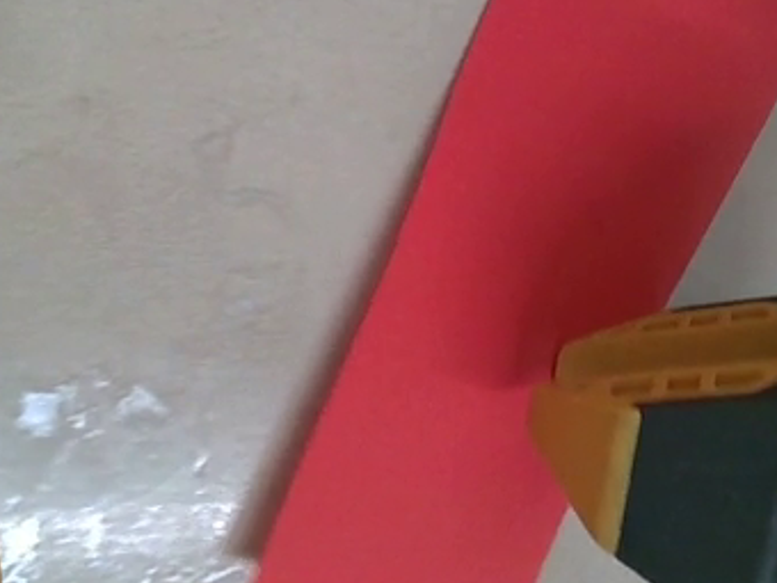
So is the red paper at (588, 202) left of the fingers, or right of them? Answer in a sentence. Relative to the gripper, the red paper at (588, 202) is on the right.
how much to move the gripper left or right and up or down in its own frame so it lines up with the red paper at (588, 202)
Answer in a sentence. The in-plane displacement from the gripper axis to the red paper at (588, 202) amounts to 0.050 m to the right and 0.036 m down.
